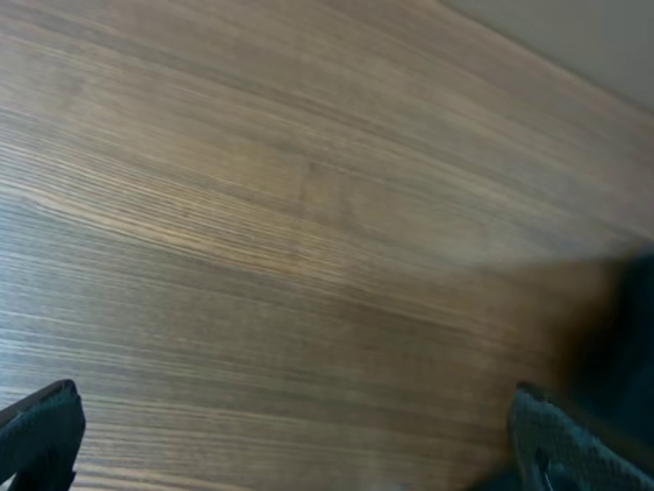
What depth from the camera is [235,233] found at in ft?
0.928

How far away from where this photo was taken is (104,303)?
0.759 ft

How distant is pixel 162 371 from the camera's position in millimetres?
232

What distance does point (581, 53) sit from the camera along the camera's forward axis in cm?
56.0

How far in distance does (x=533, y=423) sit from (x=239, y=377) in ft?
0.620

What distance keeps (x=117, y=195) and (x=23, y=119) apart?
0.071 m

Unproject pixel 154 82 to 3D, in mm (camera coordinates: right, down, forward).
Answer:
(-120, -113, 300)

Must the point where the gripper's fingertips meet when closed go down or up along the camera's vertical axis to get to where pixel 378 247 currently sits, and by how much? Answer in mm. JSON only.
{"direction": "up", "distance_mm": 32}

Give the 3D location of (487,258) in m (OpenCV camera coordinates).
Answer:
(0.132, 0.011, 0.376)

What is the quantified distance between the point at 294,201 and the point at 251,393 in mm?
133

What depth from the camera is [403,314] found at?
0.317 m

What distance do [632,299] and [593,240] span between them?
6.5 cm

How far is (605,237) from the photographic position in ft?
1.524

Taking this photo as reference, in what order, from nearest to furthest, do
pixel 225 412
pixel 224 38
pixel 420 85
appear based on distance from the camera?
pixel 225 412
pixel 224 38
pixel 420 85

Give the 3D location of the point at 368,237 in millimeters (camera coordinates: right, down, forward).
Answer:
(30, -5, 329)

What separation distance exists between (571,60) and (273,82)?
0.427 m

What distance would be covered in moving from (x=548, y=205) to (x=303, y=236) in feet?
0.894

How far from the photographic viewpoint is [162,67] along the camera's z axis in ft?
1.008

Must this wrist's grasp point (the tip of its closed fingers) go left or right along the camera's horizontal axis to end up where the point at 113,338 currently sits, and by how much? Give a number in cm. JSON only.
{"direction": "left", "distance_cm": 10.6}

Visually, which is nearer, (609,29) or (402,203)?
(402,203)

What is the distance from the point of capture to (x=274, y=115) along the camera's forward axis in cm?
33.5

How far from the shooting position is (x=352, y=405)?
273 millimetres

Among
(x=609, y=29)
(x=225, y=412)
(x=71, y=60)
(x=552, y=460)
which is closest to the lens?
(x=552, y=460)

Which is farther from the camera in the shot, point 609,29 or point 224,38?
point 609,29

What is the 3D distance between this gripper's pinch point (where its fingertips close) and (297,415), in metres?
0.173

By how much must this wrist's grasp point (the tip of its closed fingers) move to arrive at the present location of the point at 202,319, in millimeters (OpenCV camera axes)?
(-65, 9, 157)
